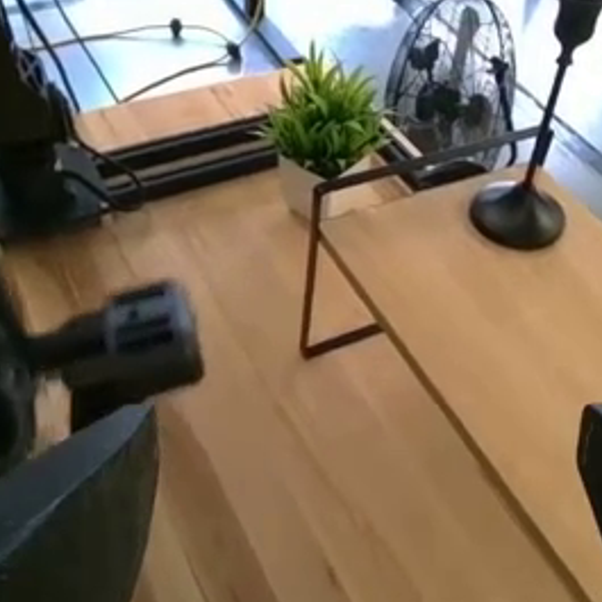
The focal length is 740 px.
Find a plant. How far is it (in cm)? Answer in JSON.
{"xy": [323, 130], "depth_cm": 65.6}
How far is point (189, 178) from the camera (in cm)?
77.0
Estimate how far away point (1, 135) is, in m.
0.647
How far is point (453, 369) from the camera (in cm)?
44.3
